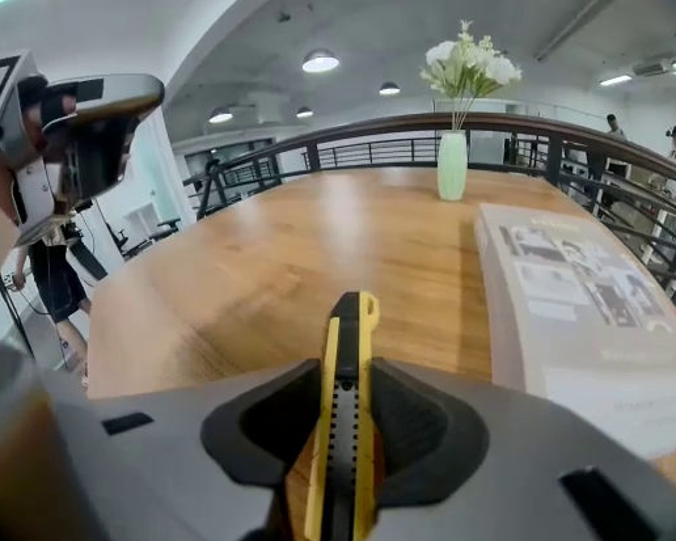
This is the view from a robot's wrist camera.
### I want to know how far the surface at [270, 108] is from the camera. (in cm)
445 cm

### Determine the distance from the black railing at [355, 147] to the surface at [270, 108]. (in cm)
356 cm

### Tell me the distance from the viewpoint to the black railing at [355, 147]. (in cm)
688 cm

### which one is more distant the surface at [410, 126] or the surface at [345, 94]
the surface at [345, 94]

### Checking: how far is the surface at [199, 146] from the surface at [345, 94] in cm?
469 cm

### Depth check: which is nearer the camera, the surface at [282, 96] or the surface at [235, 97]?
the surface at [235, 97]

